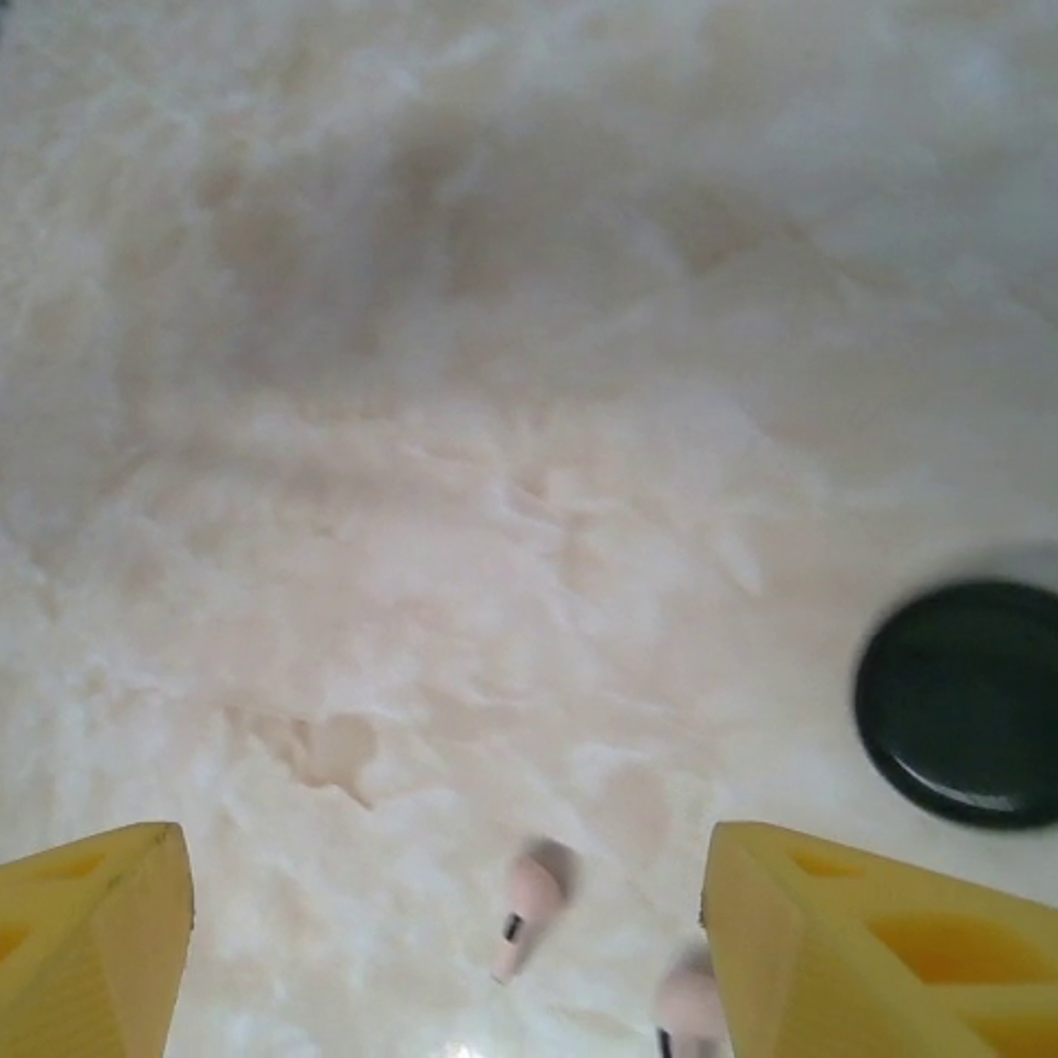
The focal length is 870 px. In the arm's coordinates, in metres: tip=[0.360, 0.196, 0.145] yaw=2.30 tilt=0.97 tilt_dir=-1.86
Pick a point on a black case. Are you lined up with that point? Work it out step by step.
Black case: pixel (997, 702)
Spot straight below the gripper: (810, 845)
Offset right in the image ≈ 0.043 m
Offset up in the image ≈ 0.026 m
Image right, in the arm's axes = (cos(yaw), sin(yaw)) = (cos(2.30), sin(2.30)) = (-0.666, 0.746)
Image up, in the arm's axes = (-sin(yaw), cos(yaw)) = (-0.746, -0.666)
Move = offset right × image right + offset up × image up = 0.043 × (-0.666, 0.746) + 0.026 × (-0.746, -0.666) = (-0.048, 0.015) m
New position = tip + move = (0.360, 0.196) + (-0.048, 0.015) = (0.312, 0.211) m
Distance to move = √((-0.048)² + 0.015²) = 0.050 m
Lined up (within 0.02 m)? 0.050 ≥ 0.02, so no
